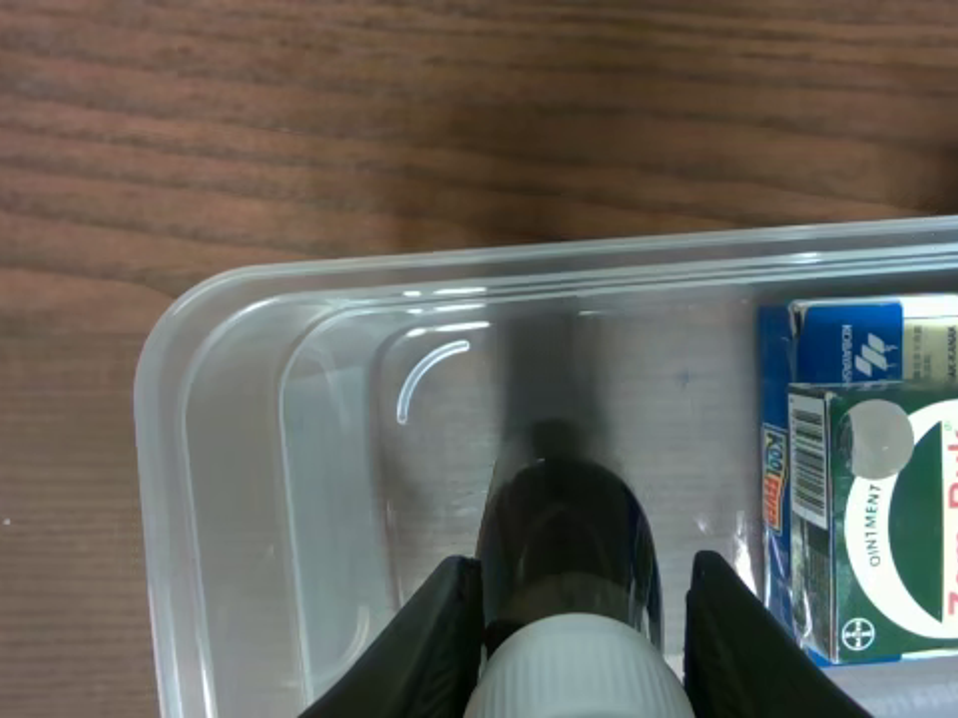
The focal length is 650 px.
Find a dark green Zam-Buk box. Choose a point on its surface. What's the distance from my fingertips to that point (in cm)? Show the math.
Where the fingertips would meet: pixel (558, 590), depth ~ 9.5 cm
Dark green Zam-Buk box: pixel (935, 467), depth ~ 14.6 cm
Forward = object depth - fingertip depth = 14.6 - 9.5 = 5.1 cm
Right of the fingertips ~ 8.5 cm
Down from the fingertips ~ -1.0 cm
Total distance = sqrt(forward**2 + right**2 + down**2) = sqrt(5.1**2 + 8.5**2 + (-1.0)**2) = 10.0 cm
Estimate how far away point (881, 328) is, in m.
0.169
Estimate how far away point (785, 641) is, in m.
0.068
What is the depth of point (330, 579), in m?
0.196
